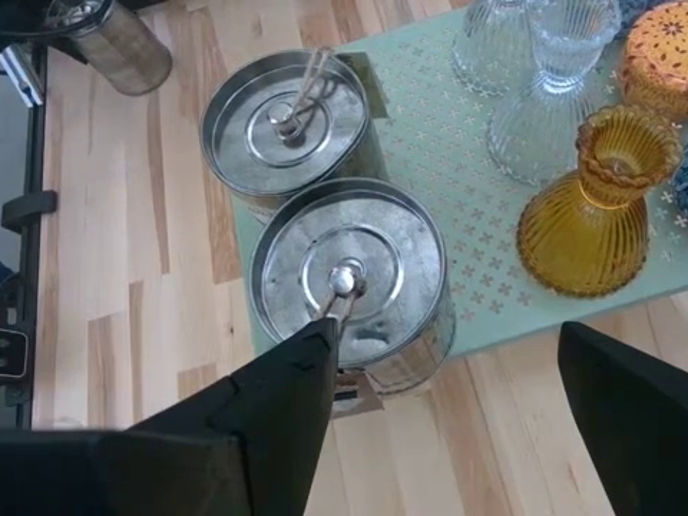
Tell me how much farther the gripper must advance to line up with the silver tin seen at column 267, row 165. Measure in mm. Roughly is fine. Tell me briefly.
Answer: Close to 104 mm.
Would a move to the left bring the gripper in line with the silver tin seen at column 267, row 165? (Y/N)
Answer: Y
